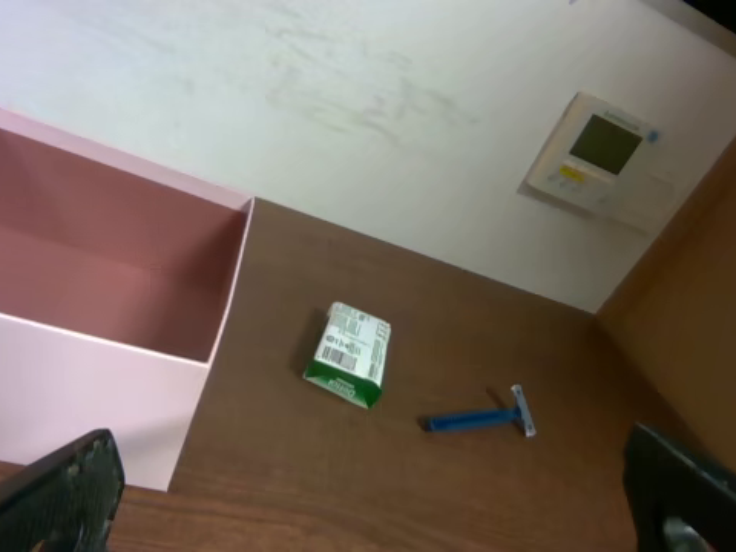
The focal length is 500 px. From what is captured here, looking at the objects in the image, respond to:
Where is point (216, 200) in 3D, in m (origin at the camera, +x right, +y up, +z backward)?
(-0.113, 0.057, -0.370)

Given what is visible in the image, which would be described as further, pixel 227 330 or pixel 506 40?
pixel 506 40

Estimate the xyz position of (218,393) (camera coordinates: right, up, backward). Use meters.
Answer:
(-0.098, -0.077, -0.325)

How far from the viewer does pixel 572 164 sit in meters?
0.629

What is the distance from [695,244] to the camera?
0.662m

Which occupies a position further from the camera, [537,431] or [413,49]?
[413,49]

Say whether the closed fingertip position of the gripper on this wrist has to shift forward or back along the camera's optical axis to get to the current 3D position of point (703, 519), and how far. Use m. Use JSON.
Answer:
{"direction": "back", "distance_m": 0.026}

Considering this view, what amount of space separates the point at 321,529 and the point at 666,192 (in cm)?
63.5

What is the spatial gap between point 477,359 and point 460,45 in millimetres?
340

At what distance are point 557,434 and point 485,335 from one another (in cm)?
13.8

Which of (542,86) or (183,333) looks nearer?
(183,333)

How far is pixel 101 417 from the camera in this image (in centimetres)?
22.6

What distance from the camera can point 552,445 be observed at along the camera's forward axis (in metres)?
0.436

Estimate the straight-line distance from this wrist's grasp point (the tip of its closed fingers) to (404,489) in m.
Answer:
0.252

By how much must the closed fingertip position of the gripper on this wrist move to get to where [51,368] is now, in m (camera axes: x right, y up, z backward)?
(-0.133, -0.005, -0.113)

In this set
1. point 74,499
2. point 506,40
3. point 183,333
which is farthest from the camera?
point 506,40

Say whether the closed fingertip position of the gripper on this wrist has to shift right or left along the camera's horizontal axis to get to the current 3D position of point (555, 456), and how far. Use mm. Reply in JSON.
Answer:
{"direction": "right", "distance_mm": 162}

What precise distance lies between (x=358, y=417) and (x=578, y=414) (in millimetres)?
262

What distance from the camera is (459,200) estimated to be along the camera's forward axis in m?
0.642

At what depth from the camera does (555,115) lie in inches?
23.63

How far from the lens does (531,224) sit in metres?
0.674

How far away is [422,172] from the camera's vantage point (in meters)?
0.617

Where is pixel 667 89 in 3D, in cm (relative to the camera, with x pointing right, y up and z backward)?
(36.0, 22.4, -60.0)

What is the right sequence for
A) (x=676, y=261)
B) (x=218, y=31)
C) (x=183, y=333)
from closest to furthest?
(x=183, y=333) → (x=218, y=31) → (x=676, y=261)

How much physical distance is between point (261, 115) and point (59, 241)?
0.267 meters

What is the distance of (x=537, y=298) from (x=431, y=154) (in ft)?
0.897

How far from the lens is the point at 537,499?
0.370 meters
